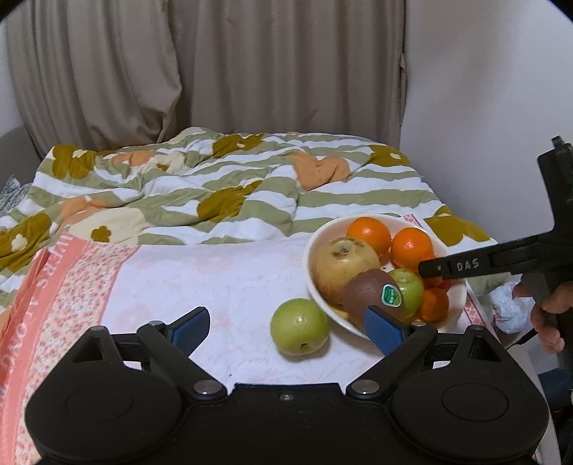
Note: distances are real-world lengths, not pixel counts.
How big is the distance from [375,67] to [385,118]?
11.65 inches

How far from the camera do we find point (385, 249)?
317mm

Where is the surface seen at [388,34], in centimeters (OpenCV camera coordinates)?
(50.2, -106.6, 92.8)

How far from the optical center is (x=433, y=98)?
0.874 metres

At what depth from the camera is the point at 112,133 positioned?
107.0cm

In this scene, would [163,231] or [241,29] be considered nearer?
[163,231]

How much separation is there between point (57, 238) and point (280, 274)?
2.557ft

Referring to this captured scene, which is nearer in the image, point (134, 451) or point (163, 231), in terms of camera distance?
point (134, 451)

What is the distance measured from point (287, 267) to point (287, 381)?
0.147 meters

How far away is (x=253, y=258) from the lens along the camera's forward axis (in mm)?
347

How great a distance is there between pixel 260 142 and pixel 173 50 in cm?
62.1

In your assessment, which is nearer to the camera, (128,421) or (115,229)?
(128,421)

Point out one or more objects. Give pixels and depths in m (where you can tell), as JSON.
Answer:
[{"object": "crumpled striped quilt", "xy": [222, 193], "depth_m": 0.761}, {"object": "yellow pear-like fruit", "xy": [345, 264], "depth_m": 0.253}, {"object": "stickered kiwi", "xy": [369, 292], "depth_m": 0.215}, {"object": "loose green apple", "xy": [299, 330], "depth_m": 0.225}, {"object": "cream bowl", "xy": [312, 250]}]

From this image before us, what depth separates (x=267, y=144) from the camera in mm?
1054

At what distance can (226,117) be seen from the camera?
126.3 centimetres

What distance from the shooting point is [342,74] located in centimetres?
112.9

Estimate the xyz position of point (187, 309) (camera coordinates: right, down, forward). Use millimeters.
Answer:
(-113, 68, 287)

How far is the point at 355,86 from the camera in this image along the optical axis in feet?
3.888
